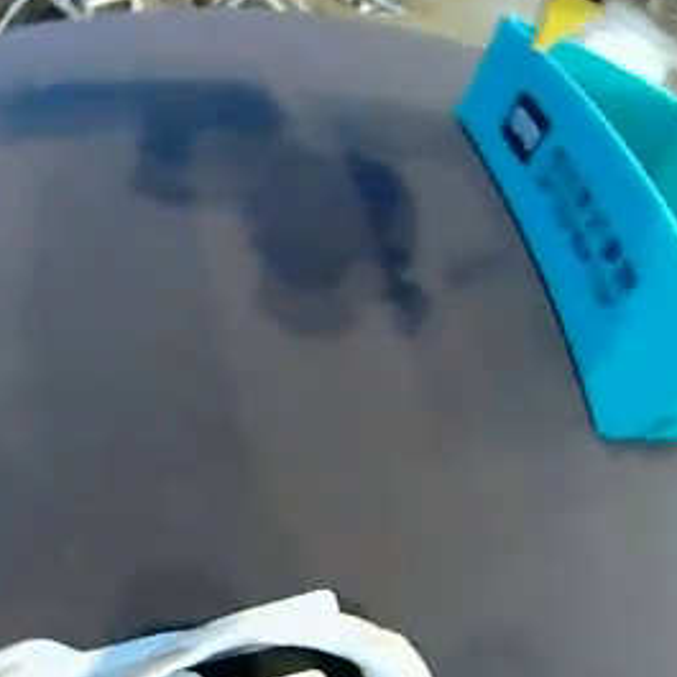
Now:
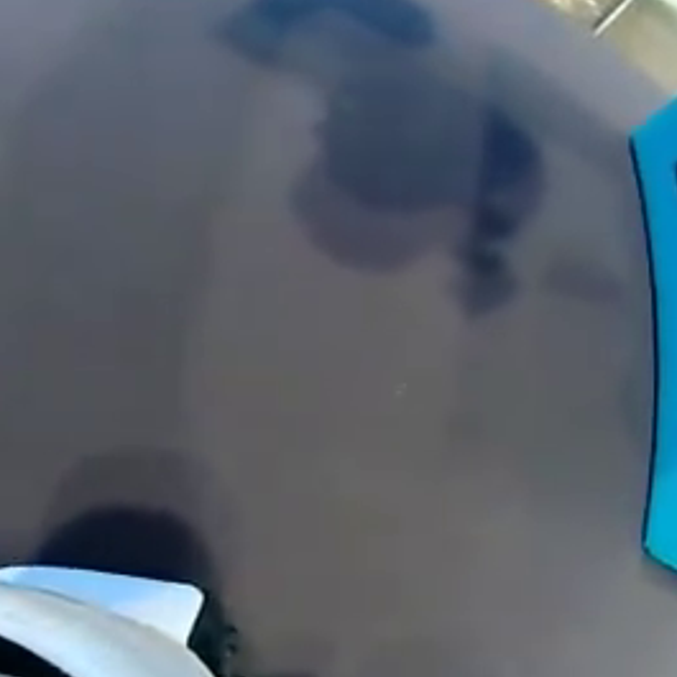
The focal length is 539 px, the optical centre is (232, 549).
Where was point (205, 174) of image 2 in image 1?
[193, 311]
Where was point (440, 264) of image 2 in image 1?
[376, 309]
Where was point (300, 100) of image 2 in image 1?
[223, 221]
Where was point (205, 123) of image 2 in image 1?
[170, 269]
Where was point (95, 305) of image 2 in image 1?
[169, 434]
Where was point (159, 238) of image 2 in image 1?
[187, 371]
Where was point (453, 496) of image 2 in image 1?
[451, 463]
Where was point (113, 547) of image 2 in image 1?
[257, 589]
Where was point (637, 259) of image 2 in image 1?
[504, 221]
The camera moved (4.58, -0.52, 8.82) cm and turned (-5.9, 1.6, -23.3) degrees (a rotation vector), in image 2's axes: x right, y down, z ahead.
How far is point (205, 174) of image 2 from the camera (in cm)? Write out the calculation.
Same point in image 1: (193, 311)
Lens distortion: too large to triangulate
Depth ≈ 20.3 cm
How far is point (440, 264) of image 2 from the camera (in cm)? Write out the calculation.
Same point in image 1: (376, 309)
Lens distortion: too large to triangulate
Depth ≈ 21.9 cm
